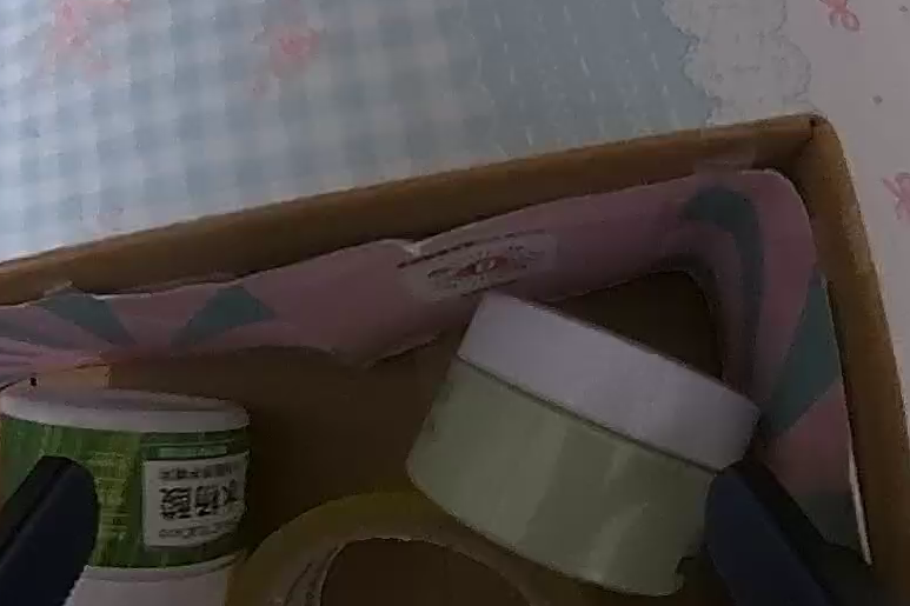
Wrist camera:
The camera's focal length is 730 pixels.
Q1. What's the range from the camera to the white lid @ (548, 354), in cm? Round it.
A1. about 12 cm

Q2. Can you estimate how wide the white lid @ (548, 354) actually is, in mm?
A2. about 15 mm

